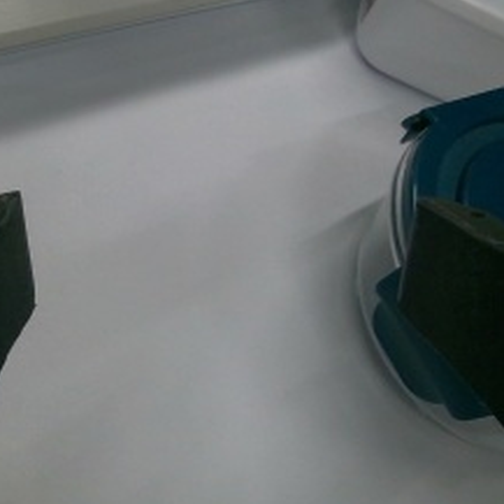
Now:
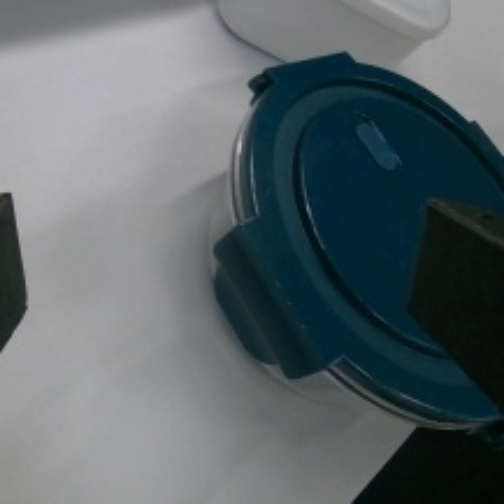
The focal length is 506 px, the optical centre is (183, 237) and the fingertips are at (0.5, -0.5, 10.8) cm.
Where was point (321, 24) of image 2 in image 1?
[470, 56]
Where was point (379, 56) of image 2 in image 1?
out of view
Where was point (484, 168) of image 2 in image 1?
out of view
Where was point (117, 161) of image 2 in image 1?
[265, 196]
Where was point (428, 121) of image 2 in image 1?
out of view
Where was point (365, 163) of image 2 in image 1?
out of view
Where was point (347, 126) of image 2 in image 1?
out of view
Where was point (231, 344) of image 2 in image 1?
[381, 378]
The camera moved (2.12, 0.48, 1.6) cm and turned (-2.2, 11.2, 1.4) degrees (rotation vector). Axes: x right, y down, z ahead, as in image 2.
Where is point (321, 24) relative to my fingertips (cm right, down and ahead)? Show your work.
In image 1: (470, 56)
Lens distortion: small
Without the rotation = (470, 56) rotated by (2.2, -11.2, -1.4) degrees = (350, 45)
Disparity in x = 350 - 321 = 29 px
Pixels from centre = 350 - 183 = 167 px
Depth = (focal length × move right - pixels from centre × move ahead) / disparity = (506 × 2.12 - 167 × 1.6) / 29 = (1072.72 - 267.2) / 29 = 805.52 / 29 = 27.8 cm
Right of the camera = (x - centre x) × depth / focal length = (321 - 183) × 27.8 / 506 = 7.6 cm
Down from the camera = (y - centre y) × depth / focal length = (24 - 237) × 27.8 / 506 = -11.7 cm
Offset = (right, down, depth) - fingertips = (7.6, -11.7, 27.8) - (0.5, -0.5, 10.8) = (7.1, -11.2, 17.0) cm
Between the fingers? no
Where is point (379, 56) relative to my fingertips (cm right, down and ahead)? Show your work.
In image 1: out of view, so can't triangulate
Depth by eye ≈ 28.4 cm
Right of the camera = (x - centre x) × depth / focal length = (379 - 183) × 28.4 / 506 = 11.0 cm
Down from the camera = (y - centre y) × depth / focal length = (56 - 237) × 28.4 / 506 = -10.2 cm
Offset = (right, down, depth) - fingertips = (11.0, -10.2, 28.4) - (0.5, -0.5, 10.8) = (10.5, -9.7, 17.6) cm
Between the fingers? no
